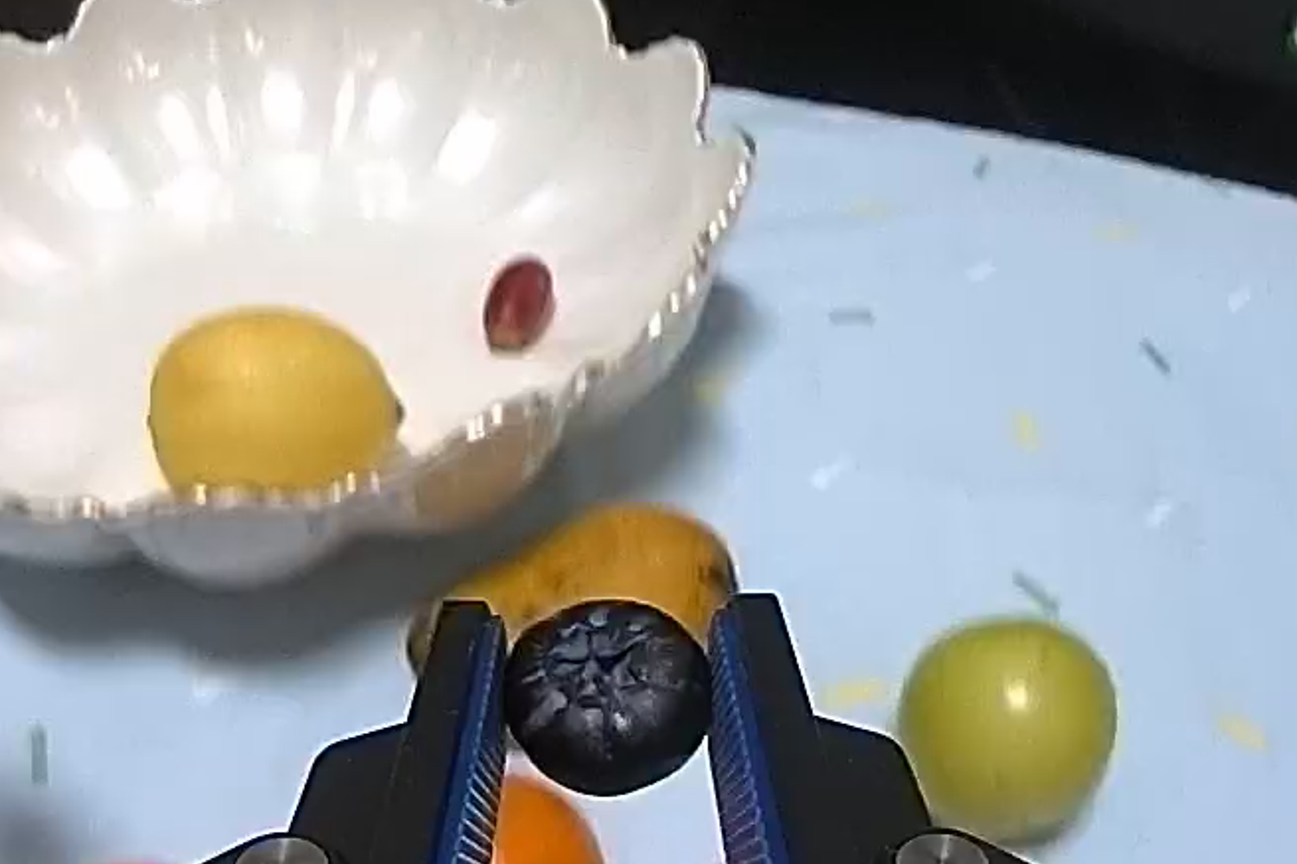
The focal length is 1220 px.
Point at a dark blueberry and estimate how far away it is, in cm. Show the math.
Location: (611, 687)
Edge pixels: (566, 610), (652, 781)
Size in the image = sqrt((652 - 566)^2 + (781 - 610)^2) = 191 px
Real size: about 1.9 cm
Distance from the camera = focal length * real size / size in the image = 1220 * 1.9 / 191 = 12.1 cm
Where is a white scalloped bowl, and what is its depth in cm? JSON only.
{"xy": [348, 153], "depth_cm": 43.5}
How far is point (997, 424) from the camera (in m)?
0.34
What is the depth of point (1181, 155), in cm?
52.2
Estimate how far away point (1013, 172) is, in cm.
45.2
